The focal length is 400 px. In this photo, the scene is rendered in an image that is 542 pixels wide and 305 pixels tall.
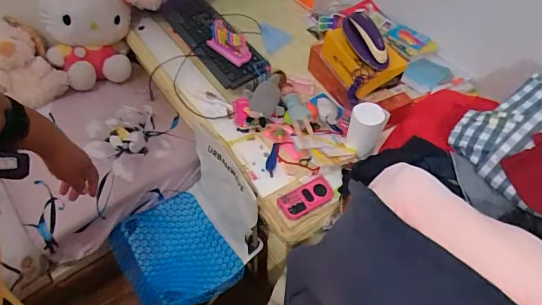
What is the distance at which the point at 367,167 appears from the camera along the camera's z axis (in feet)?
3.450

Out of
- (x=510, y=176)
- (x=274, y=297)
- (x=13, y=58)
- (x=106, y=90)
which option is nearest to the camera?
(x=510, y=176)

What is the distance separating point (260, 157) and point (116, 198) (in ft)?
1.427

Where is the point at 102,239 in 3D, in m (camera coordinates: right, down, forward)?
(-0.482, 0.248, 1.150)

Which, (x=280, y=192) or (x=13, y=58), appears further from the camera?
(x=13, y=58)

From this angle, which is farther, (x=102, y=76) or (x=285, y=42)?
(x=285, y=42)

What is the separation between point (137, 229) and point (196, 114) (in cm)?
38.9

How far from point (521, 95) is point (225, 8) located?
1.107 m

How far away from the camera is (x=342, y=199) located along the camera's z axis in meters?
1.009

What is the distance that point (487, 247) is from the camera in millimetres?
715

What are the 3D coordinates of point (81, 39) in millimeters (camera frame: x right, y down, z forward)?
(-613, -365, 1297)

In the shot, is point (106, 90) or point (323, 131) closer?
point (323, 131)

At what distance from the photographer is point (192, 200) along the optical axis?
51.42 inches

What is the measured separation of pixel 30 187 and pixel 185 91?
51.4 cm

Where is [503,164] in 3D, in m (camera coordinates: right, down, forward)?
(0.515, 0.027, 0.892)

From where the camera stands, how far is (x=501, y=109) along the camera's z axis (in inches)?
37.23

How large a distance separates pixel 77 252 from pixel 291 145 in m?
0.678

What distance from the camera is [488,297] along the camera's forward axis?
69.3cm

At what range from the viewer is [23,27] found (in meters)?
1.265

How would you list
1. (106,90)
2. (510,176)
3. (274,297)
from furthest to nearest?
(106,90), (274,297), (510,176)

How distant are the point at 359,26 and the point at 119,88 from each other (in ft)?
2.633

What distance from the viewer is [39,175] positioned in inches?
43.53

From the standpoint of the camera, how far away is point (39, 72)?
1.226 meters
